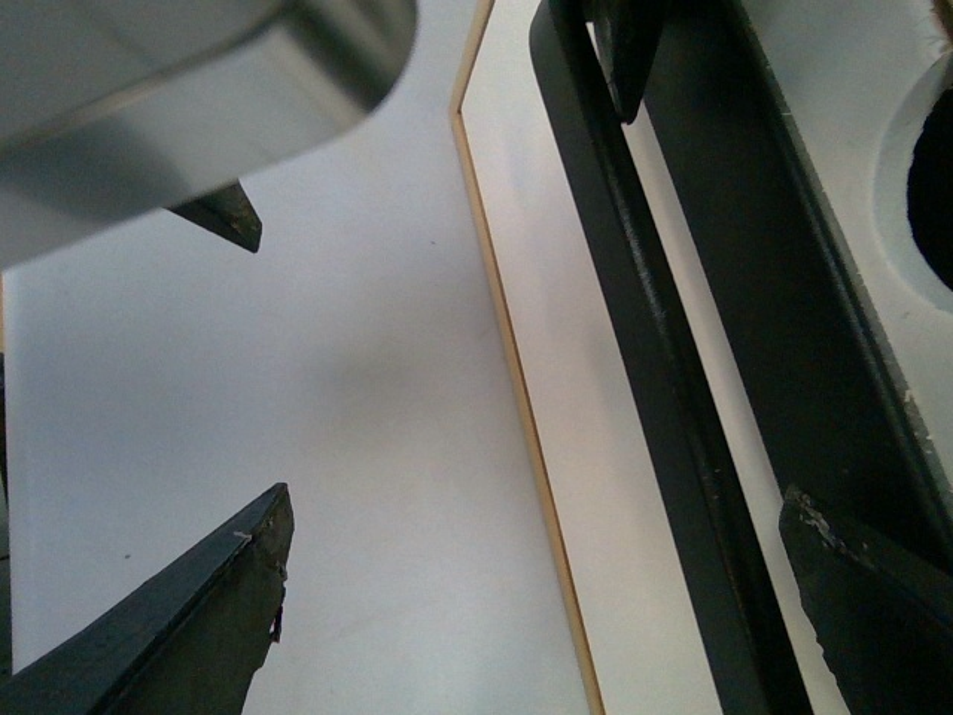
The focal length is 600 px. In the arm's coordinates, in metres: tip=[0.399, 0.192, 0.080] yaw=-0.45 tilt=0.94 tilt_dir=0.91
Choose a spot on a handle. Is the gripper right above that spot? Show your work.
Handle: pixel (654, 373)
Where the gripper would land: (390, 556)
Error right in the picture ≈ 0.015 m
Error up in the picture ≈ 0.019 m
Picture right, in the arm's axes = (cos(yaw), sin(yaw)) = (cos(-0.45), sin(-0.45)) = (0.900, -0.435)
Picture up, in the arm's axes = (-sin(yaw), cos(yaw)) = (0.435, 0.900)
Move = error right · picture right + error up · picture up = 0.015 · (0.900, -0.435) + 0.019 · (0.435, 0.900) = (0.022, 0.011) m
New position = tip + move = (0.399, 0.192) + (0.022, 0.011) = (0.421, 0.203) m
Length of the move = √(0.022² + 0.011²) = 0.025 m
Lined up (within 0.02 m)? 0.025 ≥ 0.02, so no
